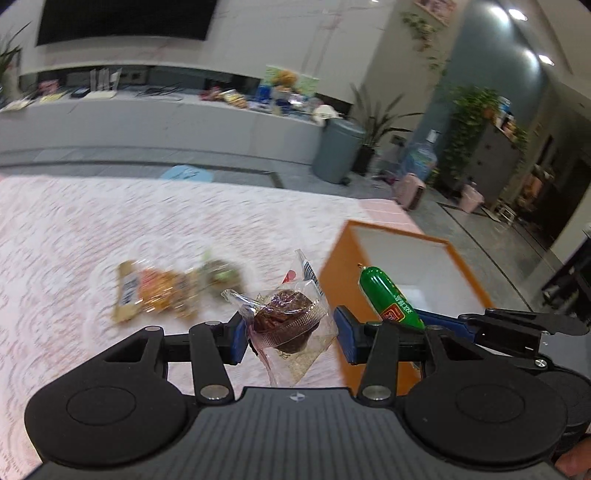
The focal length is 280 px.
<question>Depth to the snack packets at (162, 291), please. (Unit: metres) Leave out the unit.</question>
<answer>0.292</answer>
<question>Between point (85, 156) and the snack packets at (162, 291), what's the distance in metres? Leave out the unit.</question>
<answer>1.523</answer>
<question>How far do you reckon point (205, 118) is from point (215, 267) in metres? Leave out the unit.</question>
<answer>1.436</answer>
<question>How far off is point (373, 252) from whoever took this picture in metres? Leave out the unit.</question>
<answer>0.408</answer>
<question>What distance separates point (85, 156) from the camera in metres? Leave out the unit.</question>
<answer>1.193</answer>
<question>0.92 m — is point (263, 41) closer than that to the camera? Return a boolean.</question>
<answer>False</answer>
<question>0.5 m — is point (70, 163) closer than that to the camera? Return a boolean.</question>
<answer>False</answer>
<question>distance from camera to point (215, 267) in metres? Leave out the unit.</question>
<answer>0.322</answer>
